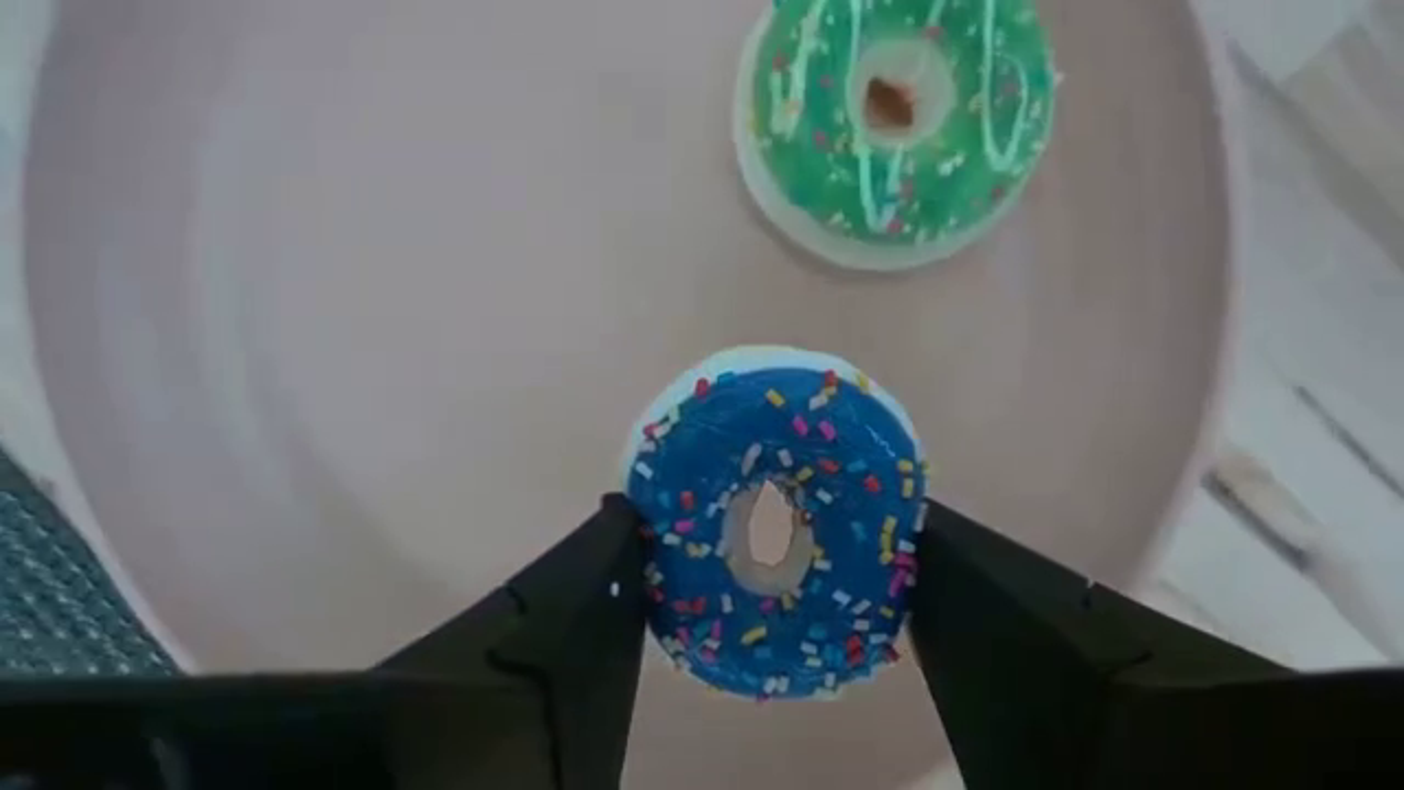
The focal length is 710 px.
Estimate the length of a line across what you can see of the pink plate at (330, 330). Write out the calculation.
True size: about 19.2 cm
Edges: (36, 334), (1225, 334)
Size in pixels = 1225 - 36 = 1189 px
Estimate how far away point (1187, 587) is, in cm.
13.0
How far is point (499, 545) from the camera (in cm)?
13.8
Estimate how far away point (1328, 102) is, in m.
0.118
